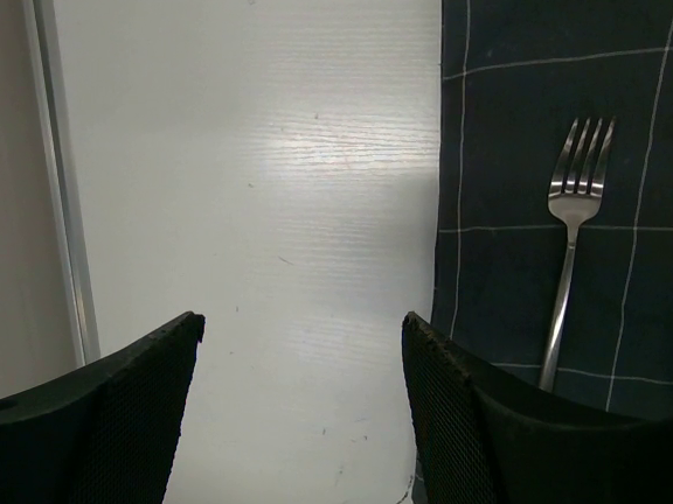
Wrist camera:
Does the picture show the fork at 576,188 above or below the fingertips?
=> In the picture, the fork at 576,188 is above the fingertips.
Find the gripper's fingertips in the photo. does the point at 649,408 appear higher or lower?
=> In the photo, the point at 649,408 appears lower than the gripper's fingertips.
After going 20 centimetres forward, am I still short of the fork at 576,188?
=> no
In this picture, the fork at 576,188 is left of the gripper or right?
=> I'd say right.
